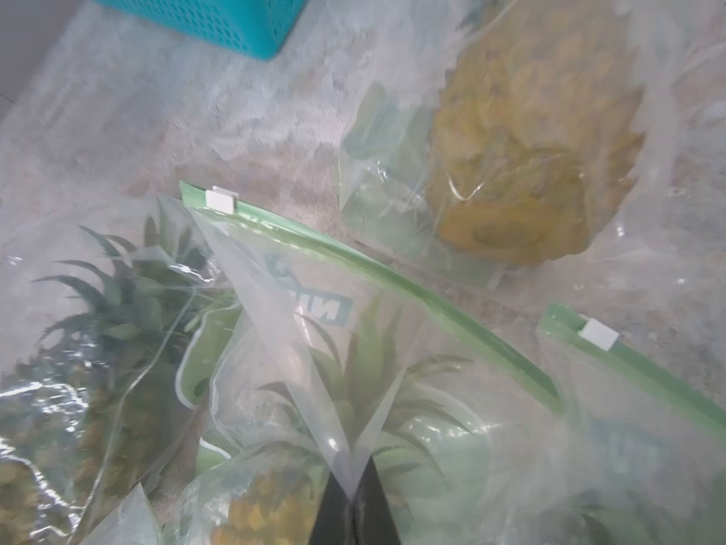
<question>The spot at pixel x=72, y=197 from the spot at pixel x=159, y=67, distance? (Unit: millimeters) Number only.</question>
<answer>166</answer>
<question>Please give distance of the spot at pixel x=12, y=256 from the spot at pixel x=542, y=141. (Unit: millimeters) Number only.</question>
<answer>505</answer>
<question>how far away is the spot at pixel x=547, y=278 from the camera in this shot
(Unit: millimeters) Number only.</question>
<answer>235</answer>
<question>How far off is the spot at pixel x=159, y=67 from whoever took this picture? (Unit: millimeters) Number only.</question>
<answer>345</answer>
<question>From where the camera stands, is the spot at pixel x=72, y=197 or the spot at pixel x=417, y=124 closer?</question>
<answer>spot at pixel x=417, y=124</answer>
